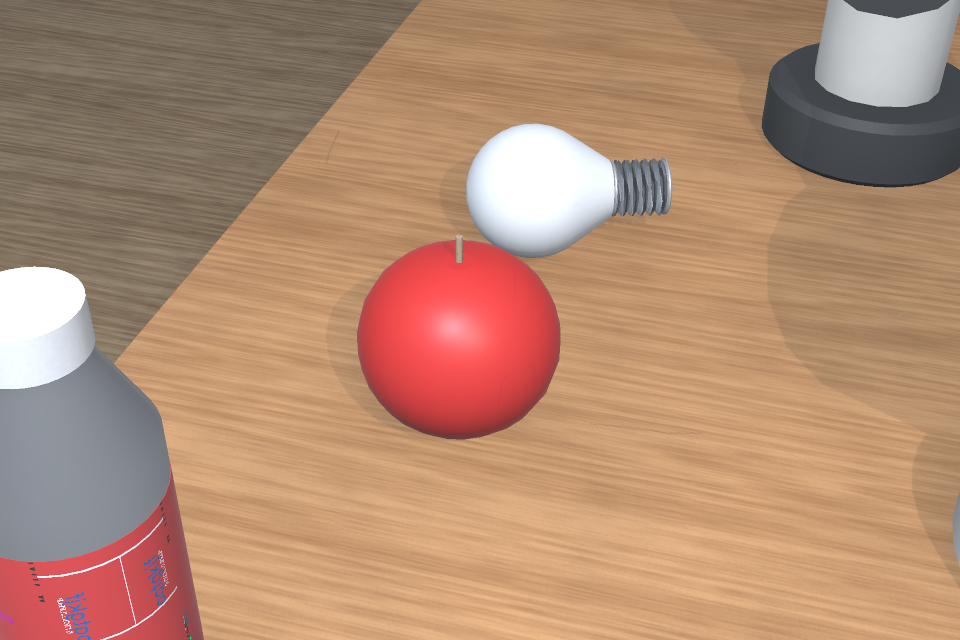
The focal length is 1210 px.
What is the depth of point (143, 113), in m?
2.354
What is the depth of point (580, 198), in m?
0.517
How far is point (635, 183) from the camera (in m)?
0.533
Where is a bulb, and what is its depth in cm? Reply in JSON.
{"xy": [556, 190], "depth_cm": 51.1}
